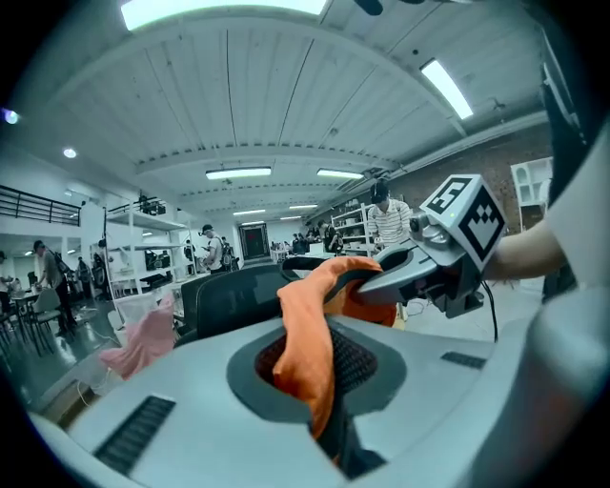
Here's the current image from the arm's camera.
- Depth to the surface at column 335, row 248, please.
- 125.7 inches
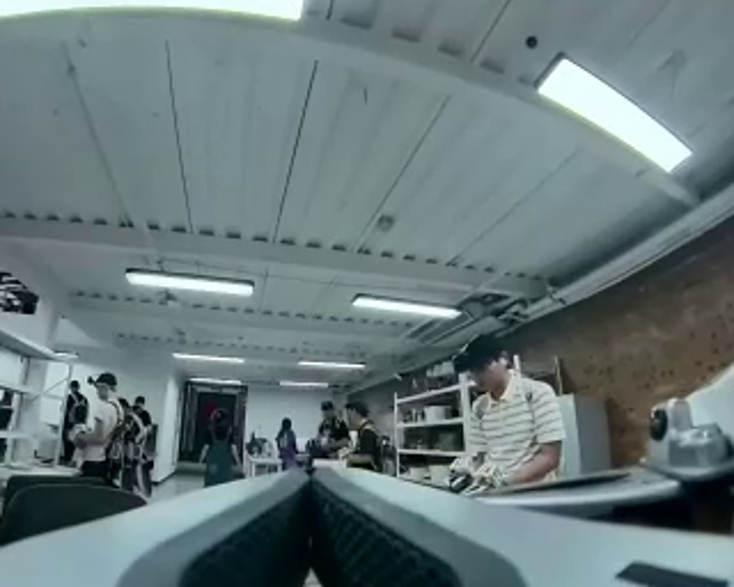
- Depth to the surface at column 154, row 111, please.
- 63.1 inches
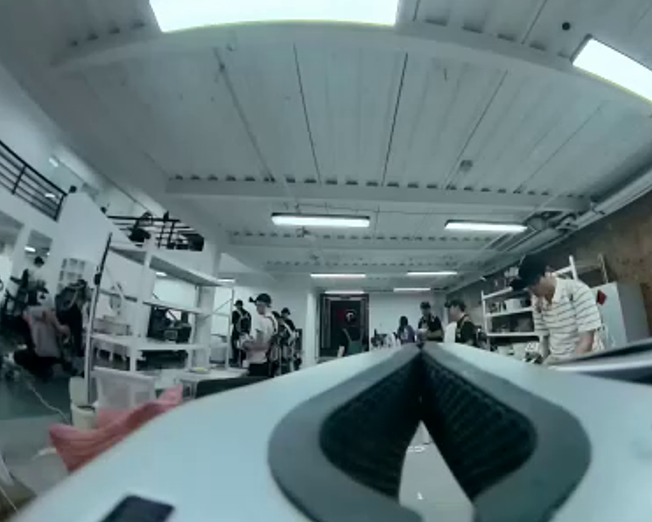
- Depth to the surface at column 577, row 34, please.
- 30.0 inches
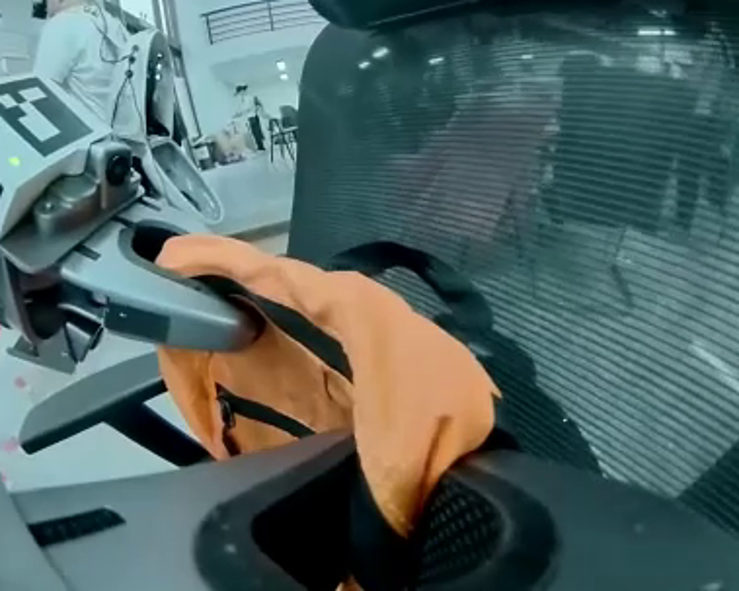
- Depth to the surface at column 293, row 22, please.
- 217.0 inches
